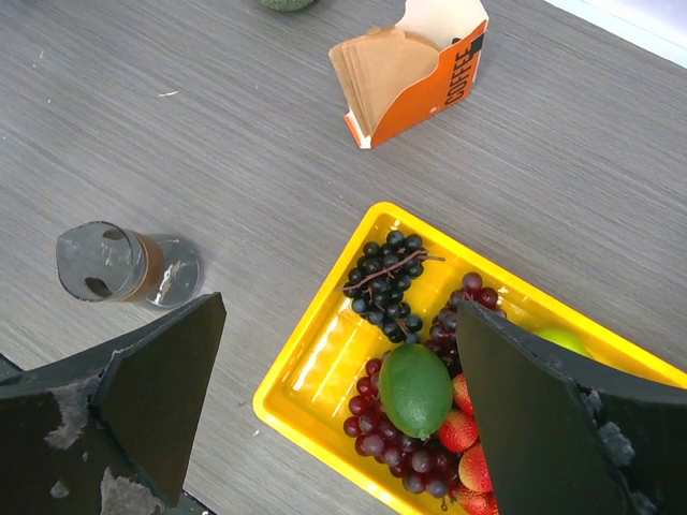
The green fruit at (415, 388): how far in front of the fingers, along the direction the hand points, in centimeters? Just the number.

6.0

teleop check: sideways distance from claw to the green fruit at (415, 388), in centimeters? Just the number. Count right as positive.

+6.2

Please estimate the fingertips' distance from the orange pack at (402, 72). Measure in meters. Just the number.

0.362

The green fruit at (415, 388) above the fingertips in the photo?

no

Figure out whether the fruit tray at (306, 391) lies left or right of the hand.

left

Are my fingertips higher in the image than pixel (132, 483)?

yes

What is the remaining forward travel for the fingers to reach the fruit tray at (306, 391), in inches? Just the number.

4.0

